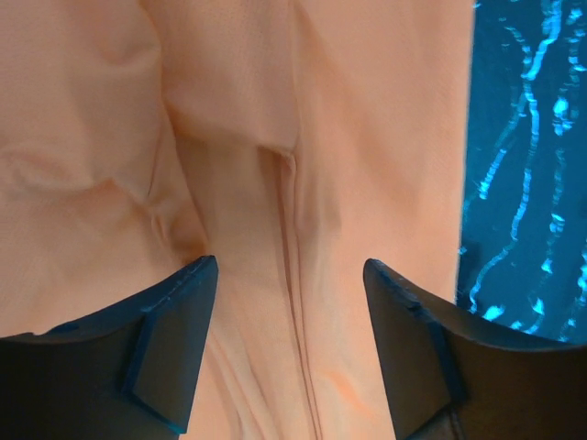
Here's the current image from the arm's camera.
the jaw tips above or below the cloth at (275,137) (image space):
below
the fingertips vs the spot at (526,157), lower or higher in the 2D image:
lower
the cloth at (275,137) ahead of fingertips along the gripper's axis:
3 cm
